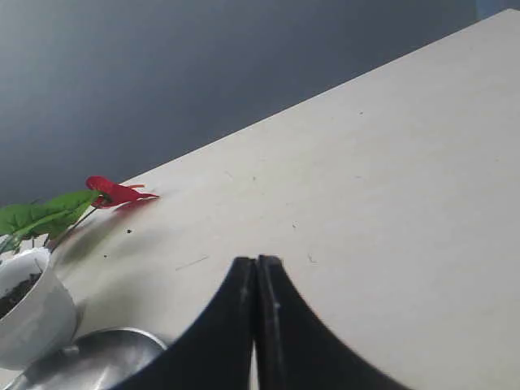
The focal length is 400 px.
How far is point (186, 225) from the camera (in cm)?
52.6
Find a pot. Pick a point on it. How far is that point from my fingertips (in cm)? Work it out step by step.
Where the fingertips would meet: pixel (257, 284), depth ≈ 12.0 cm
Pot: pixel (32, 317), depth ≈ 38.9 cm
Ahead = object depth − fingertip depth = 38.9 − 12.0 = 26.9 cm
Right of the fingertips ≈ -21.8 cm
Down from the fingertips ≈ 10.2 cm
Distance = √(ahead² + right² + down²) = √(26.9² + (-21.8)² + 10.2²) = 36.1 cm
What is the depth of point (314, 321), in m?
0.082
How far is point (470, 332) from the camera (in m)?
0.264
